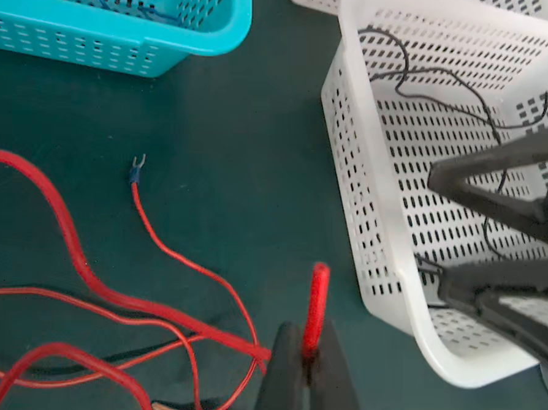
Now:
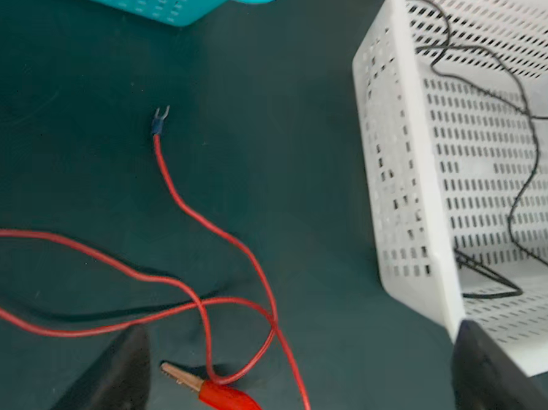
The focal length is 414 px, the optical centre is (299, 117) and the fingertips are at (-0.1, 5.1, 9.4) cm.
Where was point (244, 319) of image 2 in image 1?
[228, 352]
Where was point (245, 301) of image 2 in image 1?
[228, 335]
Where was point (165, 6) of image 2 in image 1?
[135, 62]
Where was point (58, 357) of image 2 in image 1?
[51, 407]
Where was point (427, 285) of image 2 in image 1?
[399, 302]
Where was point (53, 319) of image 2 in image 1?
[43, 371]
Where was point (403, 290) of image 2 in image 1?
[380, 308]
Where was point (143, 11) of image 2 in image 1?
[116, 67]
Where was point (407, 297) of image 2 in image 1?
[384, 313]
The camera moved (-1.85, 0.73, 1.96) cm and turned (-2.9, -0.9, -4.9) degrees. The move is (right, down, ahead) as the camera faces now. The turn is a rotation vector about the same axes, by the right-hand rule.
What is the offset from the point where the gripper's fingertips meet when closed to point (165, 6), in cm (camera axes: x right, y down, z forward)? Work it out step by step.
Same point in image 1: (135, 62)
Lens distortion: small, but non-square pixels can throw off triangulation
Estimated depth: about 26.8 cm
Right of the camera: about -8.7 cm
Down from the camera: about -6.7 cm
Offset = (right, down, depth) - fingertips = (-8.7, -6.7, 26.8) - (-0.1, 5.1, 9.4) = (-8.6, -11.8, 17.4) cm
Between the fingers? no
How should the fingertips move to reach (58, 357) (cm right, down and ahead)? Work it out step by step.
Same point in image 1: (51, 407)
Lens distortion: small
With the camera's turn undone = (51, 407) rotated by (2.9, 0.9, 4.9) degrees = (45, 354)
Parallax in x = 45 - 58 = -13 px
Pixels from centre = 45 - 299 = -254 px
Depth = (focal length * move right - pixels from centre * move ahead) / parallax = (414 * (-1.85) - (-254) * 1.96) / (-13) = (-765.9 - (-497.84)) / (-13) = -268.06 / (-13) = 20.6 cm
Right of the camera: about -12.0 cm
Down from the camera: about 11.2 cm
Offset = (right, down, depth) - fingertips = (-12.0, 11.2, 20.6) - (-0.1, 5.1, 9.4) = (-11.9, 6.1, 11.2) cm
Between the fingers? no
